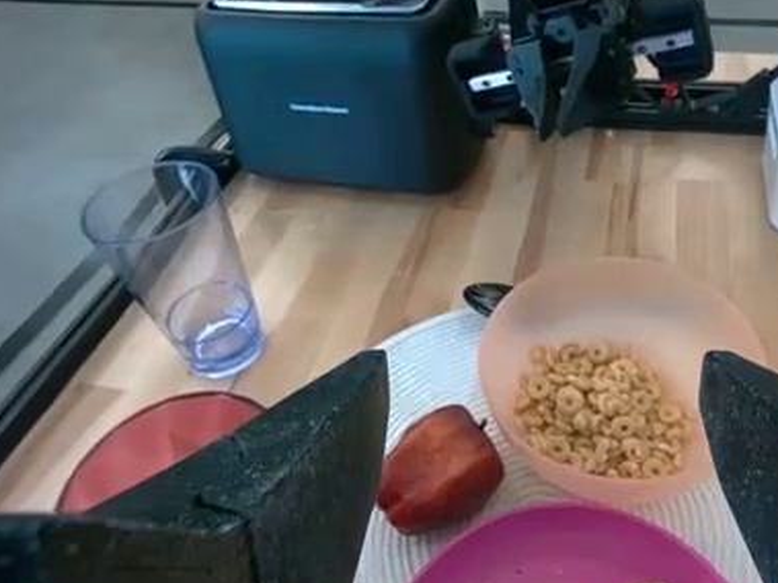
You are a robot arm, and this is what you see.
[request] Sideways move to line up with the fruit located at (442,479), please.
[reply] 3.5 cm left
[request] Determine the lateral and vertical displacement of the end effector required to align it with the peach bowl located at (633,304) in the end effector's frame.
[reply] 9.5 cm right and 13.8 cm down
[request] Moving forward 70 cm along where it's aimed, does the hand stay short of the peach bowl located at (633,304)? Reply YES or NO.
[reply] NO
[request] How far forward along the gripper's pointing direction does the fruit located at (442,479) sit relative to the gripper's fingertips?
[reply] 20.6 cm
